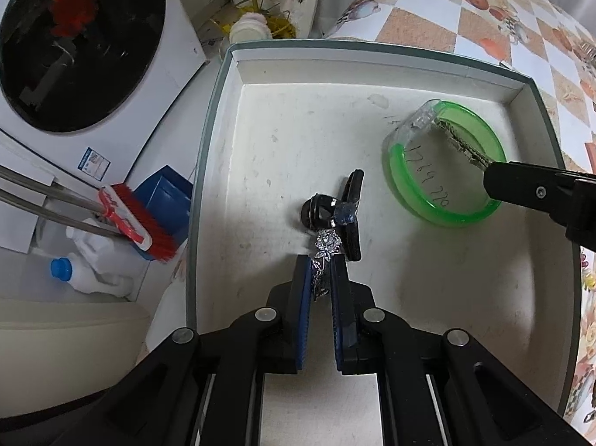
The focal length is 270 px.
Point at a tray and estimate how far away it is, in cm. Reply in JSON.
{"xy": [298, 114], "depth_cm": 15.8}
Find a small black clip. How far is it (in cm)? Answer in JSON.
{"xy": [322, 212], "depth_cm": 12.4}
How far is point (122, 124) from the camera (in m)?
0.601
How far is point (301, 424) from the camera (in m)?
0.105
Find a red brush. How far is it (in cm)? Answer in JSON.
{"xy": [126, 211], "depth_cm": 54.3}
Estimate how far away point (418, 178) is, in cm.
14.7
